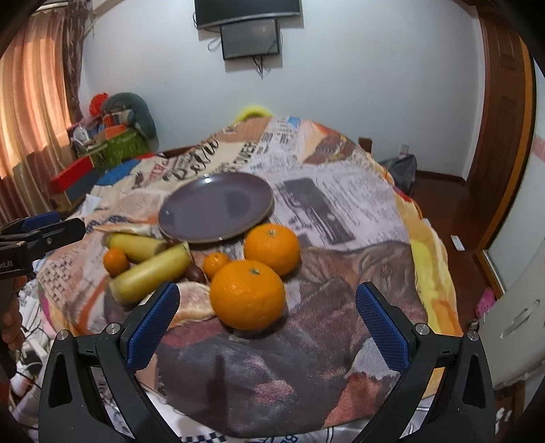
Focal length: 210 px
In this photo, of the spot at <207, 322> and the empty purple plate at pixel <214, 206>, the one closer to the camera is the spot at <207, 322>.
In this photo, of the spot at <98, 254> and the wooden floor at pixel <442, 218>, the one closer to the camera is the spot at <98, 254>.
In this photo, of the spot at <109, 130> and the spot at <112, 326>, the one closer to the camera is the spot at <112, 326>.
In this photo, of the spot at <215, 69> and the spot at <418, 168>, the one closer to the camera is the spot at <215, 69>.
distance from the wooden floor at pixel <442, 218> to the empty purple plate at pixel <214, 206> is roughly 63.6 inches
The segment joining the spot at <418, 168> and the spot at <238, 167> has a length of 72.1 inches.
